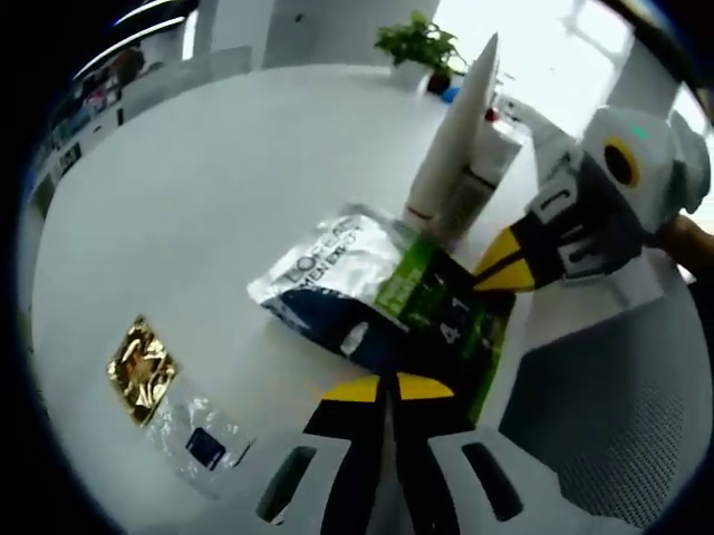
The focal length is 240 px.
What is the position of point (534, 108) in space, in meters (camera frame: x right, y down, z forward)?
(1.290, -1.376, 1.277)

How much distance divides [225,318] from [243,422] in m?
0.07

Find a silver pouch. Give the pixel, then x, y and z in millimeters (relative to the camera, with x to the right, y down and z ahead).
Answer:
[330, 262], at (-31, -8, 149)

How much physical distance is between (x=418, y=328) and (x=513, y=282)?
0.07m

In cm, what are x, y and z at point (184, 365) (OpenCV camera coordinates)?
(-12.7, 5.9, 10.7)

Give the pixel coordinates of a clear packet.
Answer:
(201, 437)

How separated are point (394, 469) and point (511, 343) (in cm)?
13.8

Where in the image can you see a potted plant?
[421,47]

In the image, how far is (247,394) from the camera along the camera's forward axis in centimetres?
11.2

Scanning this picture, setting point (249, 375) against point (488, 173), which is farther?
point (488, 173)

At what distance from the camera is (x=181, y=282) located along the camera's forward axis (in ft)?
0.44

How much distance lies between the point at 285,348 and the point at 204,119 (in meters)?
0.48

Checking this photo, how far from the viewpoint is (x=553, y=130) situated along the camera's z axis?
1178mm

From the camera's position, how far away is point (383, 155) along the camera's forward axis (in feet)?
0.97

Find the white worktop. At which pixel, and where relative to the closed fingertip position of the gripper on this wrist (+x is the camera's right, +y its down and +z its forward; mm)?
(212, 212), offset (-155, -109, 54)

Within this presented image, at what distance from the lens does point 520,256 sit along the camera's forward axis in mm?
143

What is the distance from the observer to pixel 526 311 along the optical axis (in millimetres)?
200

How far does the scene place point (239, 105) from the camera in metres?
0.34

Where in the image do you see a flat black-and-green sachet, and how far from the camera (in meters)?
(446, 318), 0.146 meters

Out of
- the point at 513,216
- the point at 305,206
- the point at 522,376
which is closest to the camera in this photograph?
the point at 522,376

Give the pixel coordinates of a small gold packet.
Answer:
(142, 366)

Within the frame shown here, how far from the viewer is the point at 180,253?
0.15 meters

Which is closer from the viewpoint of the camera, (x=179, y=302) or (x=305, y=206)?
(x=179, y=302)
